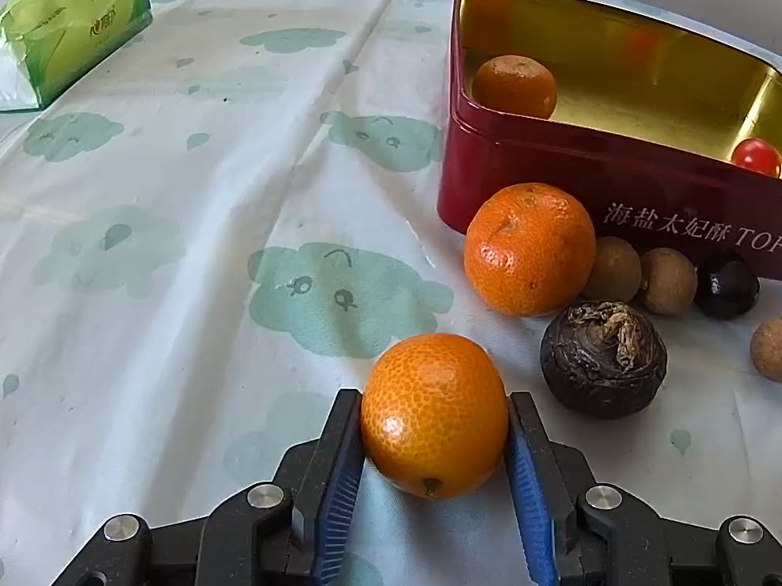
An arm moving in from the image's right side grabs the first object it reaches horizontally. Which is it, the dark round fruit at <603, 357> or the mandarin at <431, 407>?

the dark round fruit

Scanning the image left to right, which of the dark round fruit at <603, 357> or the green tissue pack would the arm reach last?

the dark round fruit

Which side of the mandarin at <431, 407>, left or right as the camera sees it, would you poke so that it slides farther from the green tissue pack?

left

